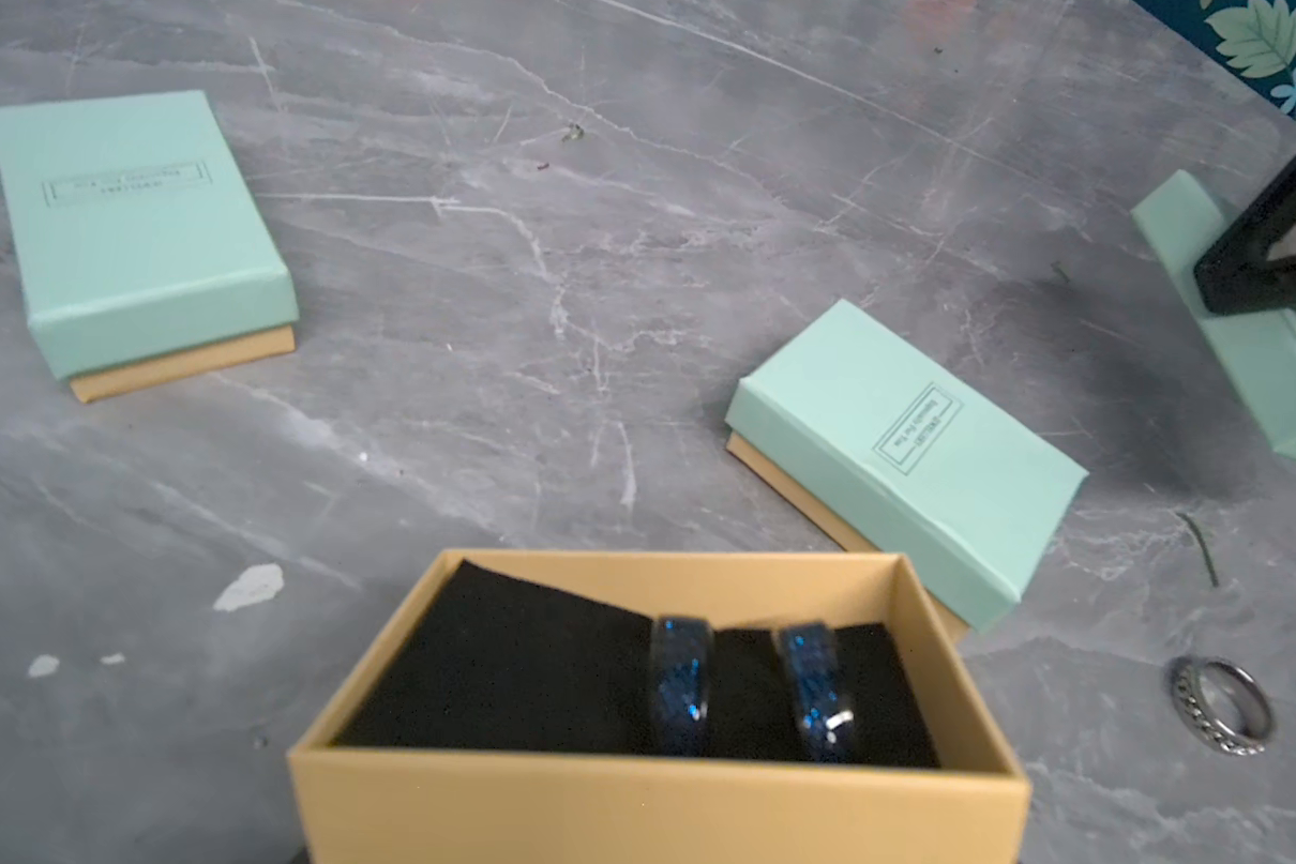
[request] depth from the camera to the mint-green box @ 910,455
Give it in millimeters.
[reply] It's about 178 millimeters away.
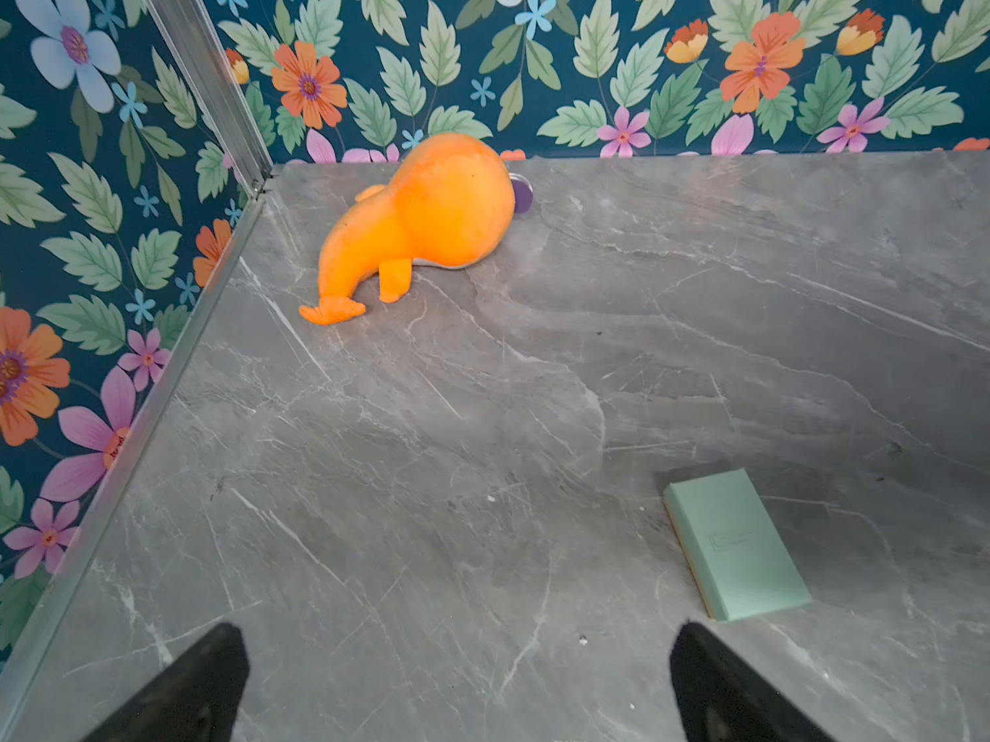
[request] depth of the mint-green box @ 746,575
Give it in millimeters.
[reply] It's about 274 millimeters away.
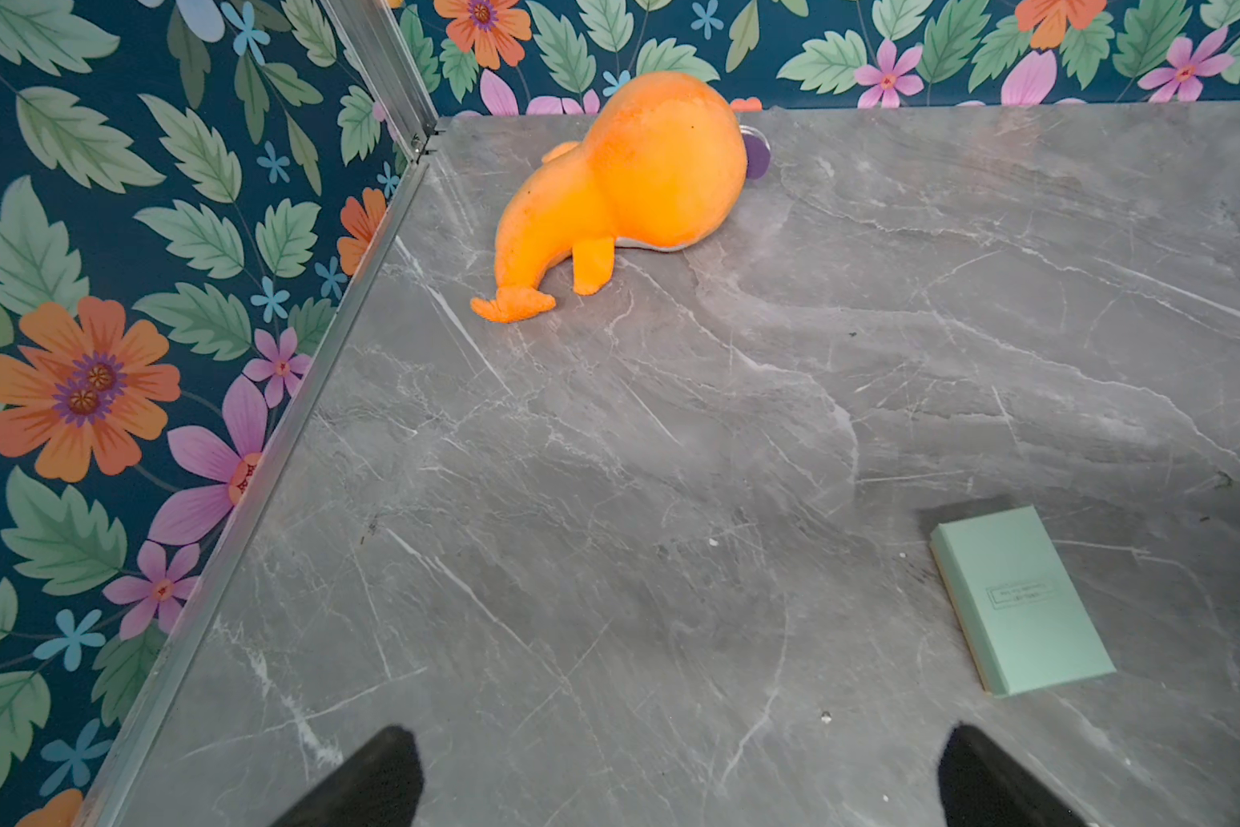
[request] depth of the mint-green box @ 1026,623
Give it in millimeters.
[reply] It's about 261 millimeters away.
